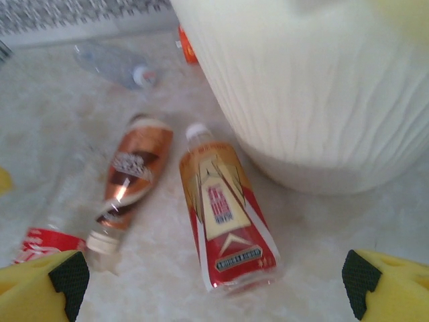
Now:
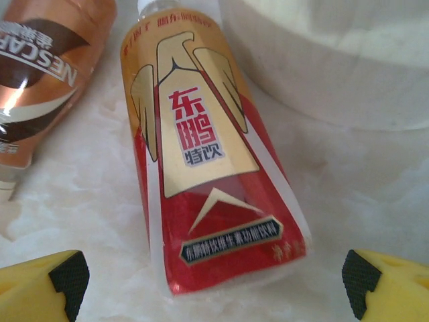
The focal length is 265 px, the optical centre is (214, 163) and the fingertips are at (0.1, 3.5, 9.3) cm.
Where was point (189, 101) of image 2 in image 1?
[216, 192]
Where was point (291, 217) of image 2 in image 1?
[267, 246]
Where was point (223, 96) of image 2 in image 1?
[232, 188]
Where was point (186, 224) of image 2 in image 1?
[217, 252]
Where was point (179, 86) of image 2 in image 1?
[211, 184]
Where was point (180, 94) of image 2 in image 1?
[212, 189]
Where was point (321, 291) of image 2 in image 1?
[303, 297]
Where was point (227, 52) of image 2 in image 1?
[236, 162]
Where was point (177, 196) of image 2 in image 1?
[213, 239]
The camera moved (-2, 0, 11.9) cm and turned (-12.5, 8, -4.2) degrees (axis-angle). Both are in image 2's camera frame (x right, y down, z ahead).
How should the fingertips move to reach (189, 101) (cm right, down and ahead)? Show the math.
Same point in image 1: (216, 192)
Lens distortion: small
With the camera's turn undone = (216, 192) rotated by (12.5, -8, 4.2) degrees = (179, 133)
Parallax in y = 133 − 101 = 32 px
Pixels from centre = 133 − 163 = -30 px
Depth = (focal length × move down − pixels from centre × move ahead) ÷ parallax = (265 × 0 − (-30) × 11.9) ÷ 32 = (0 − (-357)) ÷ 32 = 357 ÷ 32 = 11.2 cm
Right of the camera = (x − centre x) × depth ÷ focal length = (189 − 214) × 11.2 ÷ 265 = -1.1 cm
Down from the camera = (y − centre y) × depth ÷ focal length = (101 − 163) × 11.2 ÷ 265 = -2.6 cm
From the fingertips = (right, down, depth) − fingertips = (-1.1, -2.6, 11.2) − (0.1, 3.5, 9.3) = (-1.2, -6.1, 1.9) cm
Would the fingertips close on that exact spot? no
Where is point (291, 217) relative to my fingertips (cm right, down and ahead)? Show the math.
Same point in image 1: (267, 246)
Lens distortion: small
With the camera's turn undone = (267, 246) rotated by (12.5, -8, 4.2) degrees = (224, 187)
Parallax in x = 224 − 291 = -67 px
Pixels from centre = 224 − 214 = 10 px
Depth = (focal length × move right − pixels from centre × move ahead) ÷ parallax = (265 × (-2) − 10 × 11.9) ÷ (-67) = (-530 − 119) ÷ (-67) = -649 ÷ (-67) = 9.7 cm
Right of the camera = (x − centre x) × depth ÷ focal length = (291 − 214) × 9.7 ÷ 265 = 2.8 cm
Down from the camera = (y − centre y) × depth ÷ focal length = (217 − 163) × 9.7 ÷ 265 = 2.0 cm
From the fingertips = (right, down, depth) − fingertips = (2.8, 2.0, 9.7) − (0.1, 3.5, 9.3) = (2.7, -1.5, 0.4) cm
Would the fingertips close on that exact spot? maybe
